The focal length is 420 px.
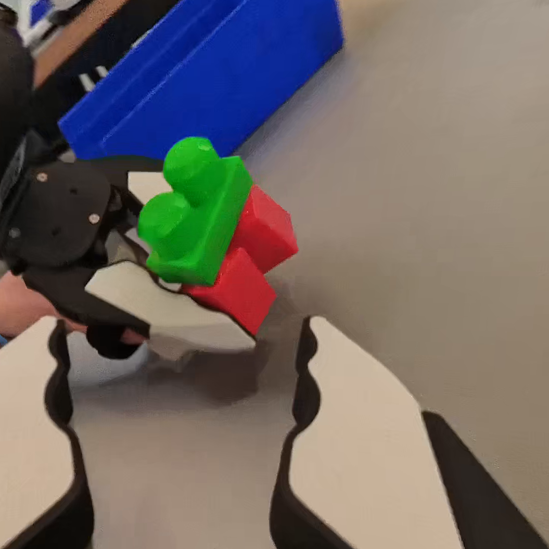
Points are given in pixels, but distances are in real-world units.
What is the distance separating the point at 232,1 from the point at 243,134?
242mm

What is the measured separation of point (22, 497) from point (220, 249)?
16.0 centimetres

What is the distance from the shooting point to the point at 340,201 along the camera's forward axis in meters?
0.346

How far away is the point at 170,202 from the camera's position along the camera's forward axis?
0.632 feet

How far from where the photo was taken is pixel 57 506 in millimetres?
56

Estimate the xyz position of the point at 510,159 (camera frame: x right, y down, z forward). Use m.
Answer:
(0.131, -0.062, 0.301)

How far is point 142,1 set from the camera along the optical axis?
2.514 feet

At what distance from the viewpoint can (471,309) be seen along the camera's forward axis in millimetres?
239

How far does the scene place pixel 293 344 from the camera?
10.59 inches

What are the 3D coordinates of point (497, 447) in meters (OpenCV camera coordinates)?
(0.089, 0.074, 0.188)

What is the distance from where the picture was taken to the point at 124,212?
24.4cm

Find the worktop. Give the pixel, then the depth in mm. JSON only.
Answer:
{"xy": [499, 227], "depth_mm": 269}

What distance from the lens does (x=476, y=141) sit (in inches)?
12.80
